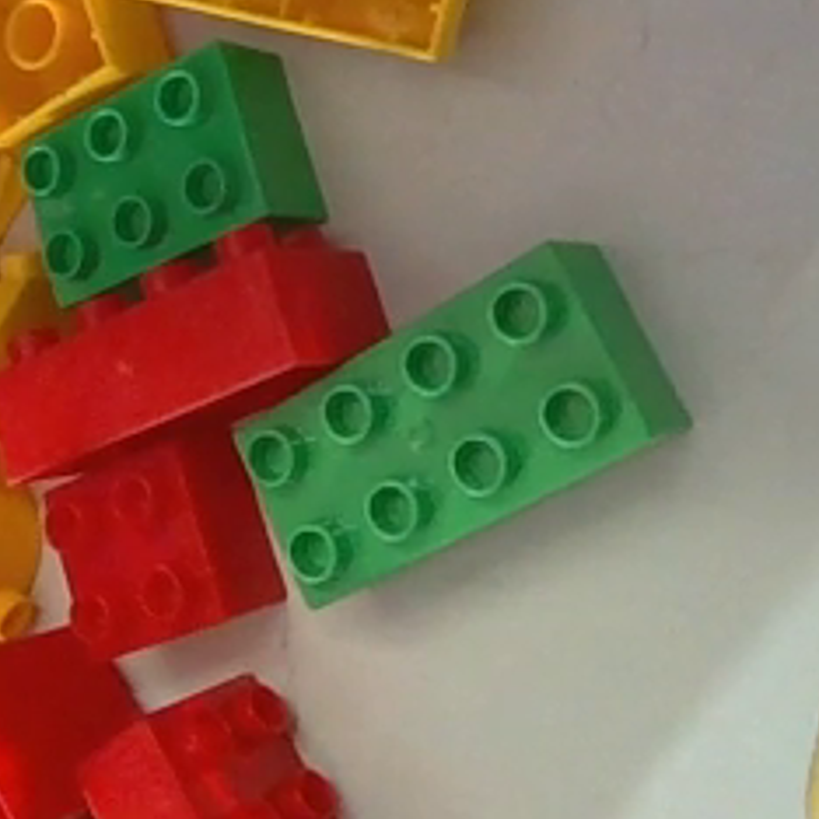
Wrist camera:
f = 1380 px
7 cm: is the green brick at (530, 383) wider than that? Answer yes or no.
no

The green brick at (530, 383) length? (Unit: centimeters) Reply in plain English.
6.6 cm or so.

